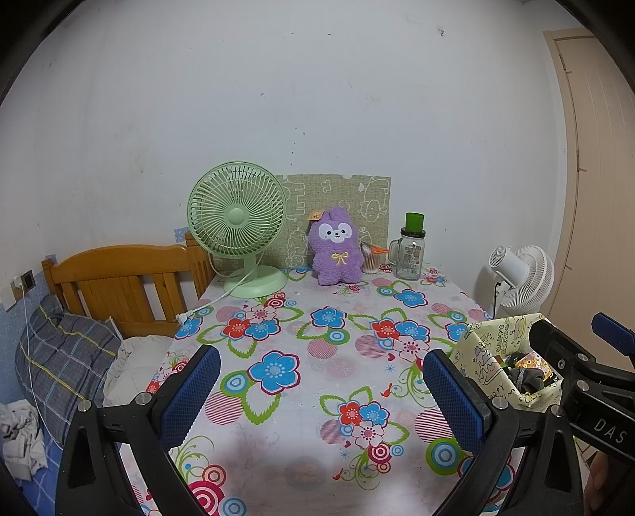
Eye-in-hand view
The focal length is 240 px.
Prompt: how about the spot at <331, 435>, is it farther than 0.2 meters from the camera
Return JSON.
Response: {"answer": true}

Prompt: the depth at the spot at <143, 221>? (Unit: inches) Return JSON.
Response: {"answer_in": 25.1}

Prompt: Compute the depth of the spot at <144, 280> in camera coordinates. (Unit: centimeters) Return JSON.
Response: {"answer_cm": 70.4}

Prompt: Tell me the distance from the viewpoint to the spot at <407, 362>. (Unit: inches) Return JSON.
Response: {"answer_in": 14.8}

